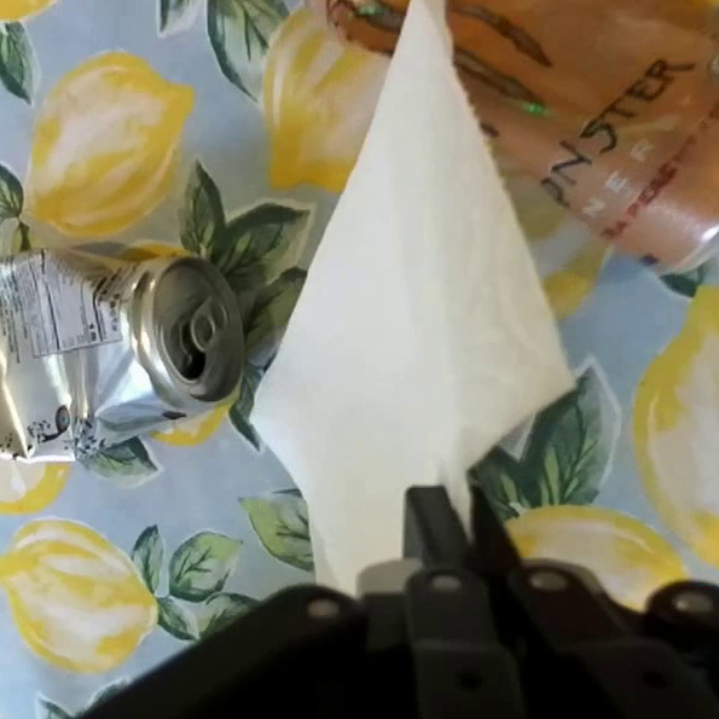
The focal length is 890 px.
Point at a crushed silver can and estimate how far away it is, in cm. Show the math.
Position in the image: (46, 354)
Endpoints: (61, 250), (61, 462)
Size in the image = 462 − 250 = 212 px
Actual size ≈ 8.4 cm
Depth = focal length × actual size / size in the image = 890 × 8.4 / 212 = 35.3 cm
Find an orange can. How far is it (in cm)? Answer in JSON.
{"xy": [627, 141], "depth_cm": 22.7}
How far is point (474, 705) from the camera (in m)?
0.093
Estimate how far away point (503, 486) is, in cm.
30.7
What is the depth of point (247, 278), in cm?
34.0
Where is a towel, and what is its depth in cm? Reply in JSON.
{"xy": [415, 311], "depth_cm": 17.6}
